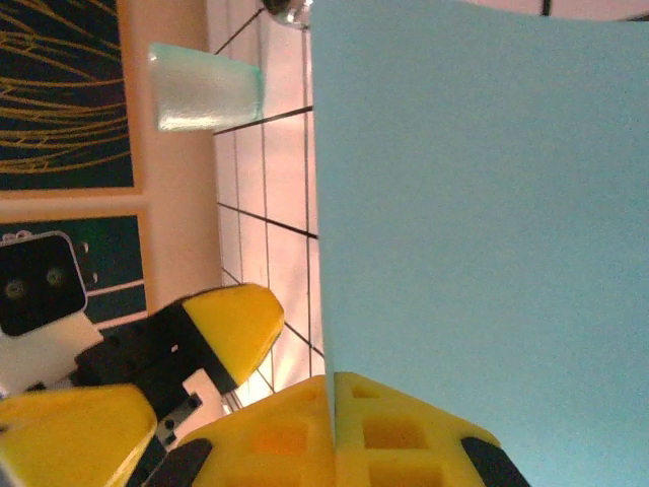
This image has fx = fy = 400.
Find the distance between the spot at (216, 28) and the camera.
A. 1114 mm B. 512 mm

B. 512 mm

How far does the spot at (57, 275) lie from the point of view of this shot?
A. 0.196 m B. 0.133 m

A. 0.196 m

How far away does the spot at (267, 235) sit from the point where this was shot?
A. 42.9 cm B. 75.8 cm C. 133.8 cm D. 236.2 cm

A. 42.9 cm

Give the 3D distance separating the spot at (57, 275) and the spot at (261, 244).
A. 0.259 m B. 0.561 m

A. 0.259 m

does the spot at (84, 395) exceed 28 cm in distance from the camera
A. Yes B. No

B. No

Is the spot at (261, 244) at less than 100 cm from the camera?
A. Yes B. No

A. Yes

